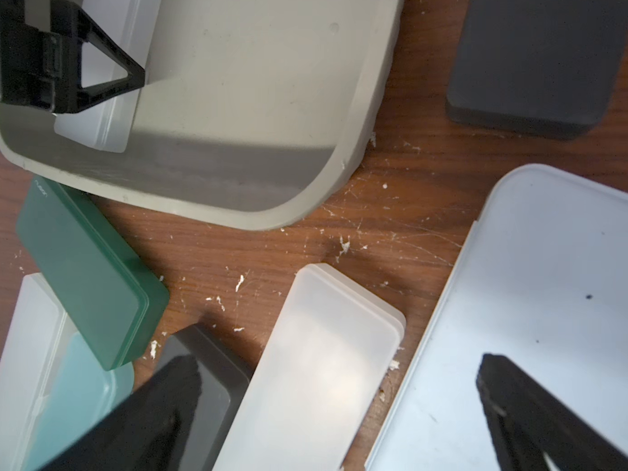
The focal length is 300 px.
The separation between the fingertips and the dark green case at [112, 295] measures 0.23 meters.
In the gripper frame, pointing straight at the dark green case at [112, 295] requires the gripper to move down.
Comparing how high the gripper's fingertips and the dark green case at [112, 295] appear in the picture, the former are lower.
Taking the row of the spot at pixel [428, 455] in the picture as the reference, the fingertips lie above it.
